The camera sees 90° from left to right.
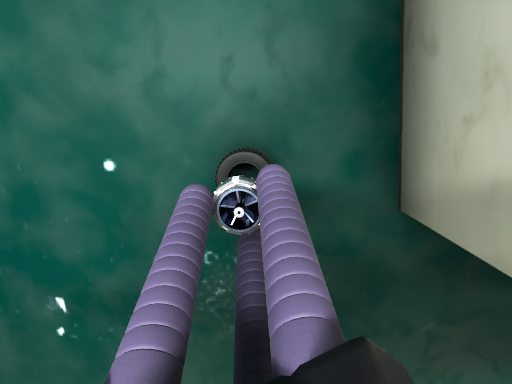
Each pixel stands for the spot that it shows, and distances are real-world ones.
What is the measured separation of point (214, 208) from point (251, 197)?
0.82 inches

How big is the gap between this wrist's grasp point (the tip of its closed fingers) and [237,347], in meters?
0.07

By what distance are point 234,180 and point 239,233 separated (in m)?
0.03

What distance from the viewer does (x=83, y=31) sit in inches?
6.87

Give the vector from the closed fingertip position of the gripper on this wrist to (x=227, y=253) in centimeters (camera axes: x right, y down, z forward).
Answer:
(-1.5, 4.6, 7.1)

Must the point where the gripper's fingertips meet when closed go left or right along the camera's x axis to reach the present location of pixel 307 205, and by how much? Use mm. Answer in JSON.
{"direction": "right", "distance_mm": 48}

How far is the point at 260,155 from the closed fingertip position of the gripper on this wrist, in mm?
43

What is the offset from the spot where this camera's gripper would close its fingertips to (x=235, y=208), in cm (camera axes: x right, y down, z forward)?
(-0.2, 0.3, -1.8)

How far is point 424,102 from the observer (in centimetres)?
15.3

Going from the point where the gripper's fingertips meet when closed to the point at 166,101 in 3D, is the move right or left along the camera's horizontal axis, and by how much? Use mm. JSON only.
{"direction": "left", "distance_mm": 56}

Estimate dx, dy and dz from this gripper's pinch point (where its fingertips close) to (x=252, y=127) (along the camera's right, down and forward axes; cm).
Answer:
(0.6, -5.1, 4.6)

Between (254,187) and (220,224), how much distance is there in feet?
0.09

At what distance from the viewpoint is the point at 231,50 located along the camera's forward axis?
0.17 meters

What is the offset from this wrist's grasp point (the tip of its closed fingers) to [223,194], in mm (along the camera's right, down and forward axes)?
(-8, -3, -16)

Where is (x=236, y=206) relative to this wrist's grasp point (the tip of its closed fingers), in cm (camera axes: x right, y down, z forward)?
(-0.1, 0.2, -1.6)

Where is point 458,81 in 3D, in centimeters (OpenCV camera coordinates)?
(9.8, -5.4, 12.5)

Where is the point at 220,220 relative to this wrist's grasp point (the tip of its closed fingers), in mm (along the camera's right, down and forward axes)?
(-9, 10, -13)

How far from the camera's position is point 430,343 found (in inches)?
8.91

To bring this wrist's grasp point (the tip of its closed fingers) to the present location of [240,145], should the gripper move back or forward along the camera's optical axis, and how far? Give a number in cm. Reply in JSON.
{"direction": "forward", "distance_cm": 4.9}

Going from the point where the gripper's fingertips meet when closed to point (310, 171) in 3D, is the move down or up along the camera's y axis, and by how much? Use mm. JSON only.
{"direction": "up", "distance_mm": 20}
